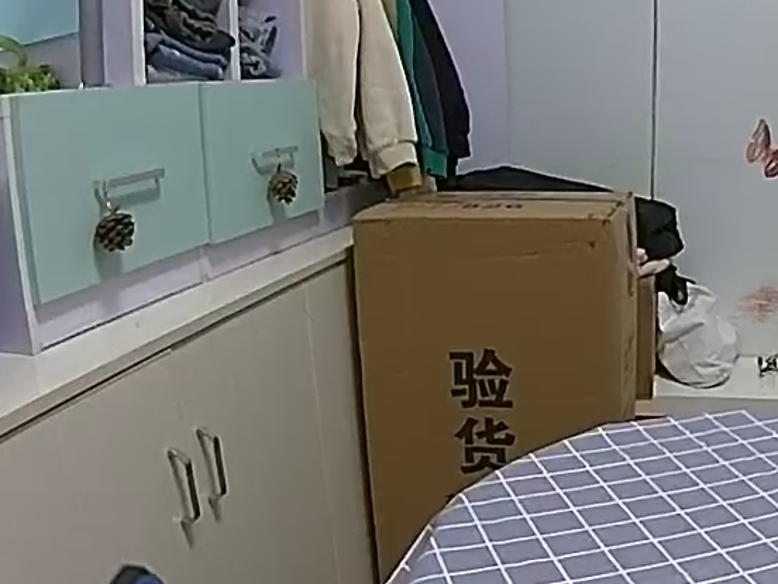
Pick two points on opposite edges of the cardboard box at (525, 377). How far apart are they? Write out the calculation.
True size: about 47.2 cm
Opposite edges: (360, 388), (636, 370)
Apparent size = sqrt((636 - 360)^2 + (388 - 370)^2) = 277 px
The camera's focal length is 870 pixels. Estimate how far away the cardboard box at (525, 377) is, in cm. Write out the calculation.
Distance from the camera = focal length * true size / apparent size = 870 * 47.2 / 277 = 148.2 cm
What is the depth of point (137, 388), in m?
0.915
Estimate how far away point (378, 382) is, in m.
1.483
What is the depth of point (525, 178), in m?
1.910
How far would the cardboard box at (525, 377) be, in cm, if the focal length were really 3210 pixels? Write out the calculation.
Distance from the camera = focal length * true size / apparent size = 3210 * 47.2 / 277 = 547.0 cm
